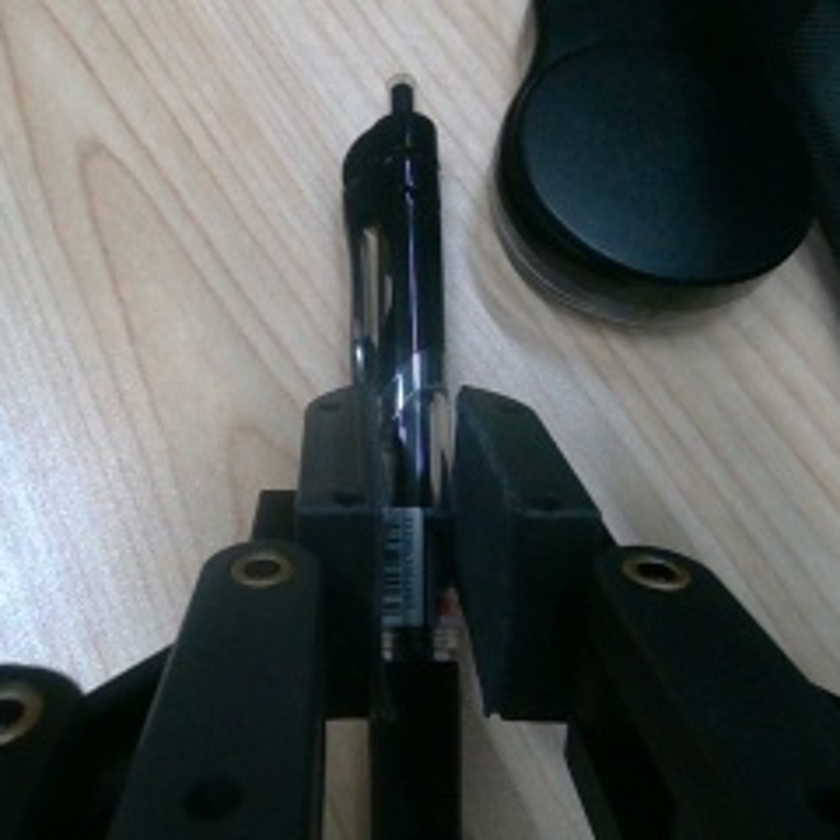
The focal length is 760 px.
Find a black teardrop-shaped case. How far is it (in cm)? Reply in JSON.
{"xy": [652, 166], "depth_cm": 11.9}
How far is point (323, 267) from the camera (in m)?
0.127
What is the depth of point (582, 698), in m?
0.076
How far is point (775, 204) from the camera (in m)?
0.118
